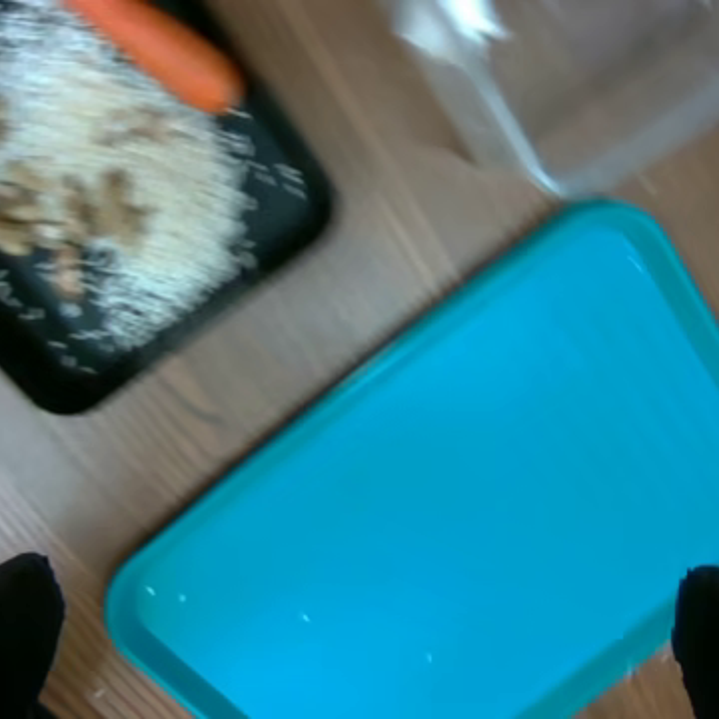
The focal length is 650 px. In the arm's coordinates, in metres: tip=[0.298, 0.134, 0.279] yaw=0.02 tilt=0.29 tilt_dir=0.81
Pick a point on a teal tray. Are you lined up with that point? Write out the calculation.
Teal tray: at (422, 568)
Where the gripper would land: (265, 298)
Offset right in the image ~ 0.096 m
Offset up in the image ~ -0.181 m
Image right, in the arm's axes = (cos(yaw), sin(yaw)) = (cos(0.02), sin(0.02)) = (1.000, 0.020)
Image up, in the arm's axes = (-sin(yaw), cos(yaw)) = (-0.020, 1.000)
Move = offset right * image right + offset up * image up = 0.096 * (1.000, 0.020) + (-0.181) * (-0.020, 1.000) = (0.100, -0.179) m
New position = tip + move = (0.298, 0.134) + (0.100, -0.179) = (0.398, -0.045) m
Length of the move = sqrt(0.100**2 + (-0.179)**2) = 0.205 m
Lined up (within 0.02 m)? 0.205 >= 0.02, so no
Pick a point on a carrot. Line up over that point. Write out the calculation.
Carrot: at (164, 48)
Where the gripper would land: (265, 298)
Offset right in the image ~ -0.044 m
Offset up in the image ~ 0.122 m
Image right, in the arm's axes = (cos(yaw), sin(yaw)) = (cos(0.02), sin(0.02)) = (1.000, 0.020)
Image up, in the arm's axes = (-sin(yaw), cos(yaw)) = (-0.020, 1.000)
Move = offset right * image right + offset up * image up = -0.044 * (1.000, 0.020) + 0.122 * (-0.020, 1.000) = (-0.046, 0.121) m
New position = tip + move = (0.298, 0.134) + (-0.046, 0.121) = (0.252, 0.255) m
Length of the move = sqrt((-0.046)**2 + 0.121**2) = 0.129 m
Lined up already (within 0.02 m)? 0.129 >= 0.02, so no
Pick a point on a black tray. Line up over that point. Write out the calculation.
Black tray: at (68, 370)
Where the gripper would land: (265, 298)
Offset right in the image ~ -0.107 m
Offset up in the image ~ -0.037 m
Image right, in the arm's axes = (cos(yaw), sin(yaw)) = (cos(0.02), sin(0.02)) = (1.000, 0.020)
Image up, in the arm's axes = (-sin(yaw), cos(yaw)) = (-0.020, 1.000)
Move = offset right * image right + offset up * image up = -0.107 * (1.000, 0.020) + (-0.037) * (-0.020, 1.000) = (-0.106, -0.039) m
New position = tip + move = (0.298, 0.134) + (-0.106, -0.039) = (0.192, 0.095) m
Length of the move = sqrt((-0.106)**2 + (-0.039)**2) = 0.113 m
Lined up already (within 0.02 m)? 0.113 >= 0.02, so no
